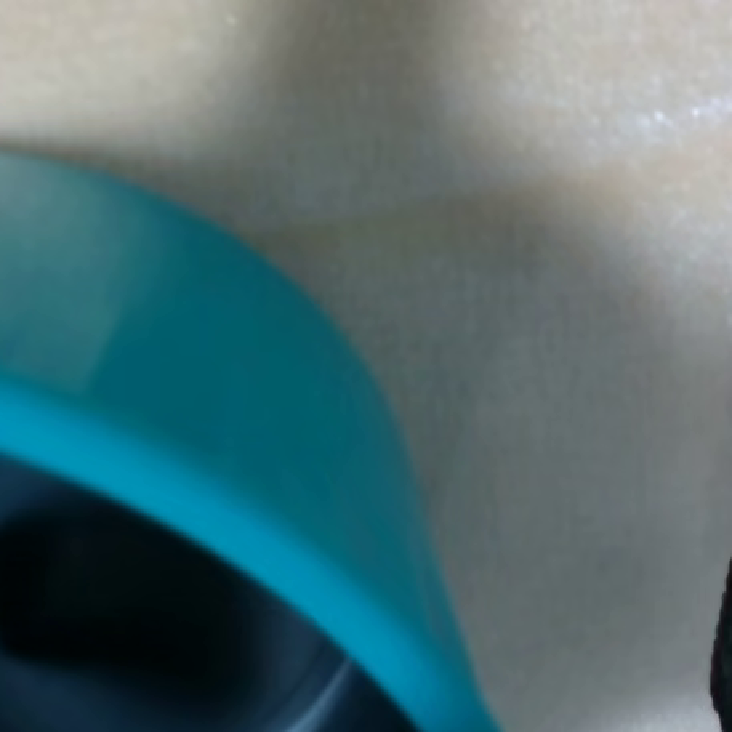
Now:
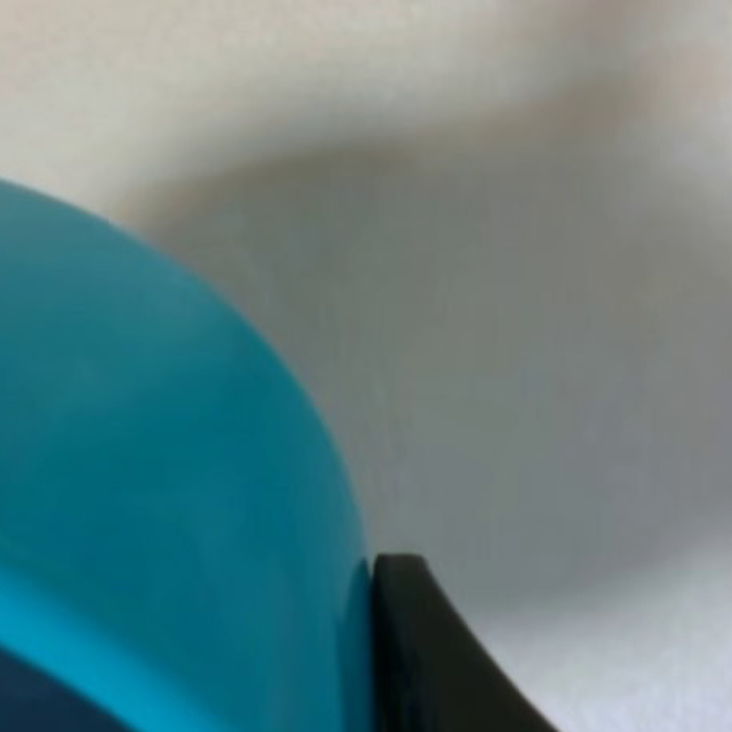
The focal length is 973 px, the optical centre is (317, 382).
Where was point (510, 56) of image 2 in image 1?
[633, 73]
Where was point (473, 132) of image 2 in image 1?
[565, 187]
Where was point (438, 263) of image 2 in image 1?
[497, 375]
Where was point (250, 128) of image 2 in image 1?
[217, 175]
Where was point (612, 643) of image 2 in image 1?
out of view
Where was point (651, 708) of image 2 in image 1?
out of view
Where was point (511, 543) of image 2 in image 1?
out of view
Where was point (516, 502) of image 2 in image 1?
[584, 686]
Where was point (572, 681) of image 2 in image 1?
out of view
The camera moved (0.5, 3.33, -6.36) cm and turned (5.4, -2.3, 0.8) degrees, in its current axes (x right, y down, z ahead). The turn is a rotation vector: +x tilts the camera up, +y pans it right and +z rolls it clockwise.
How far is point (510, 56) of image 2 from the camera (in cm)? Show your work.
Match in image 1: (633, 73)
Lens distortion: small
With the camera's turn undone = (633, 73) rotated by (-5.4, 2.3, -0.8) degrees = (664, 163)
Shift in x = 664 - 510 = 154 px
Pixels from centre = 664 - 317 = 347 px
Depth = (focal length * move right - pixels from centre * move ahead) / shift = (973 * 0.5 - 347 * (-6.36)) / 154 = (486.5 - (-2206.92)) / 154 = 2693.42 / 154 = 17.5 cm
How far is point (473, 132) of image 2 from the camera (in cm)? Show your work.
Match in image 1: (565, 187)
Lens distortion: small
With the camera's turn undone = (565, 187) rotated by (-5.4, 2.3, -0.8) degrees = (601, 276)
Shift in y = 276 - 132 = 144 px
Pixels from centre = 276 - 382 = -106 px
Depth = (focal length * move down - pixels from centre * move ahead) / shift = (973 * 3.33 - (-106) * (-6.36)) / 144 = (3240.09 - 674.16) / 144 = 2565.93 / 144 = 17.8 cm
